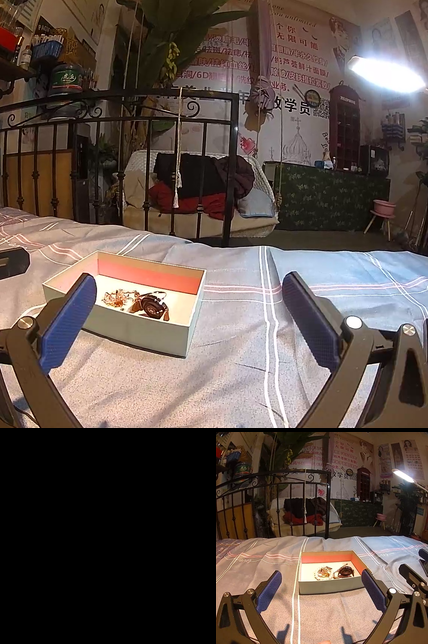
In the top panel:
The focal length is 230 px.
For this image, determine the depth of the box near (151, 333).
0.7 feet
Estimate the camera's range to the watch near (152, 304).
0.9 feet
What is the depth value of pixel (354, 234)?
7.9 feet
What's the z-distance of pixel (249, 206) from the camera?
5.1 feet
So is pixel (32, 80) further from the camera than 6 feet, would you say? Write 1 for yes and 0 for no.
0
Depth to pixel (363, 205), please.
8.2 feet
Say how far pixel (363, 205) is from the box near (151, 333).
9.9 feet
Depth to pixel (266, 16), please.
6.5 feet
